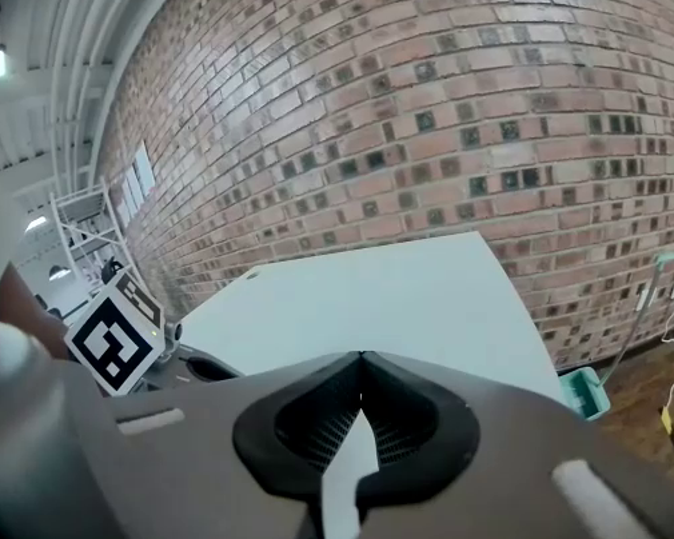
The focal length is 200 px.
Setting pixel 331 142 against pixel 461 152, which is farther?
pixel 331 142

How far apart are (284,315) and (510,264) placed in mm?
584

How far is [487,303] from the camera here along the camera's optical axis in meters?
0.223

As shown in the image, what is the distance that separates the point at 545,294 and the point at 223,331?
86.3cm

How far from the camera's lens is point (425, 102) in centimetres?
34.5

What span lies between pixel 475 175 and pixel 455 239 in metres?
0.165

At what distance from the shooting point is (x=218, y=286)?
1.051m

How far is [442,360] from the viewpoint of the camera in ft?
0.605

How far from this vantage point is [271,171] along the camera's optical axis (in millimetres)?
592

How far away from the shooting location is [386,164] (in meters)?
0.454

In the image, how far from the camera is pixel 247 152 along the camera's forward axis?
1.944 ft

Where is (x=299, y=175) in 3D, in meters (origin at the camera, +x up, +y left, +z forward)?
(0.278, 0.116, 0.562)

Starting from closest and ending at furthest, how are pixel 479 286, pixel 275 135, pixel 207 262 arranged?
1. pixel 479 286
2. pixel 275 135
3. pixel 207 262

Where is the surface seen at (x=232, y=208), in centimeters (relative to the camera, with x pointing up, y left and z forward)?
(23.2, 41.4, 73.6)

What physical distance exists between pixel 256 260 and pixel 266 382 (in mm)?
803

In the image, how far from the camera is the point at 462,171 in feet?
1.268

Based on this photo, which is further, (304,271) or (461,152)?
(304,271)

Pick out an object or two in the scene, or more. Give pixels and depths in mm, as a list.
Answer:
- brick wall [466, 91]: 293 mm
- table [359, 292]: 372 mm
